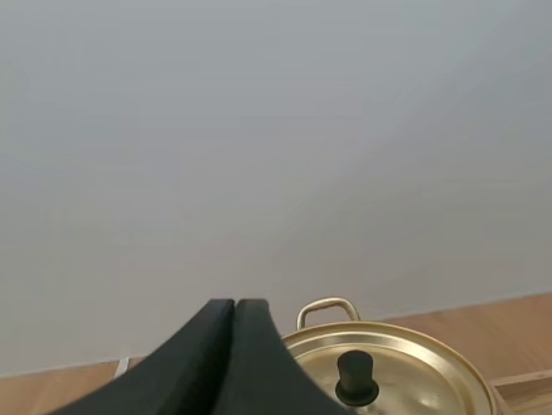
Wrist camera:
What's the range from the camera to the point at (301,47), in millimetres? 438 millimetres
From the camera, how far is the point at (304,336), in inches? 15.3 inches
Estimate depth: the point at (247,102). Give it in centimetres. 45.1 centimetres
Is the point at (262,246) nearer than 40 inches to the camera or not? yep
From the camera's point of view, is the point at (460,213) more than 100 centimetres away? nope
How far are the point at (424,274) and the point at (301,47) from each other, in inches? 10.5 inches
